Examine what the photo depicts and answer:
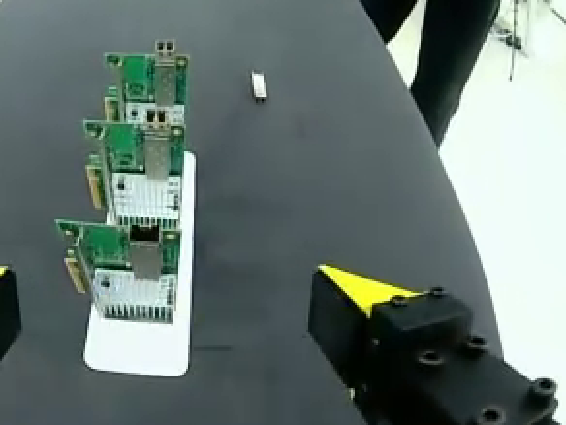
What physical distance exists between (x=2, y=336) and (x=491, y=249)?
1613 mm

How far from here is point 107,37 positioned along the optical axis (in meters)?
0.510

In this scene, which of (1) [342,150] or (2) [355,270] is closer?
(2) [355,270]

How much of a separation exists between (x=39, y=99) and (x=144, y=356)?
0.337 m

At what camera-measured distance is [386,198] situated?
432 mm

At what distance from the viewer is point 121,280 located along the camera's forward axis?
235mm

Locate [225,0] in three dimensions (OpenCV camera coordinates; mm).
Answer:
(-85, -354, 621)

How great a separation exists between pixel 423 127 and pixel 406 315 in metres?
0.476

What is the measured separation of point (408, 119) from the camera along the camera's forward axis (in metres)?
0.517

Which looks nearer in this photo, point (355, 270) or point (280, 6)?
point (355, 270)

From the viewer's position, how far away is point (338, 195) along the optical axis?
16.65 inches

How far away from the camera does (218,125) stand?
0.449 metres

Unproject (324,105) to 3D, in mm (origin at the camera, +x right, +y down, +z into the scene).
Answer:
(55, -130, 502)

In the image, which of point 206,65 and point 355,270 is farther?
point 206,65

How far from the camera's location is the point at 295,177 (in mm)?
425

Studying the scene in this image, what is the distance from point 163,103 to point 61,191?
14.9 centimetres

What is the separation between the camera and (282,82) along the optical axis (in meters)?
0.514

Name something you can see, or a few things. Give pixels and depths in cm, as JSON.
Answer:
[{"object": "module", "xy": [256, 84], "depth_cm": 49.6}]
